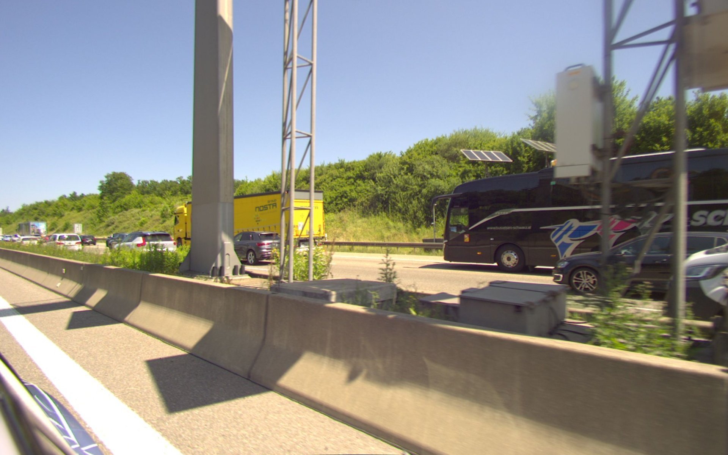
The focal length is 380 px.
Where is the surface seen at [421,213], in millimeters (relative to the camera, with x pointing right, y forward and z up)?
(4921, 29429, 975)

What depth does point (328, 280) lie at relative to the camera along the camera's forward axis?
40.1ft

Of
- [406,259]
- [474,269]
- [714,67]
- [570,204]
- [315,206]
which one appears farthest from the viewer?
[406,259]

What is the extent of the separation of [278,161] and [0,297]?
8.64 metres

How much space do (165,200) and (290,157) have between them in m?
78.8

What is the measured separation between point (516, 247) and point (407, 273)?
3.93 m

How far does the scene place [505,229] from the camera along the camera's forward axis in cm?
1354

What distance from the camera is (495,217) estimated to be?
1374 centimetres

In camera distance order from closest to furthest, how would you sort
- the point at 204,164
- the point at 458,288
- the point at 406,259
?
the point at 204,164, the point at 458,288, the point at 406,259

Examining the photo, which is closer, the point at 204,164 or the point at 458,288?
the point at 204,164

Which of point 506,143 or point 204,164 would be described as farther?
point 506,143

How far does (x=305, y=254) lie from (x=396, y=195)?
91.7 ft

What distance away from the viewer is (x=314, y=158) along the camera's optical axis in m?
5.22

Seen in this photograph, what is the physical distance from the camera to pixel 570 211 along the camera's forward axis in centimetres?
1224

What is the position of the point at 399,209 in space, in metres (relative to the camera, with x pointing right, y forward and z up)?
(3.55, 32.44, 1.42)

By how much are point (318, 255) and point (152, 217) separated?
74670 millimetres

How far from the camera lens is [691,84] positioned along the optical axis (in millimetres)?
2326

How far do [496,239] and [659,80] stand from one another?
11.7 m

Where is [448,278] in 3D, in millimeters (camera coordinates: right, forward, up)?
(2868, 12067, -1633)

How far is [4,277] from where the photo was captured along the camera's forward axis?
13.2 m

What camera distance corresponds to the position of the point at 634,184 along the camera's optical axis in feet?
8.40

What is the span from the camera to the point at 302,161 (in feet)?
17.5
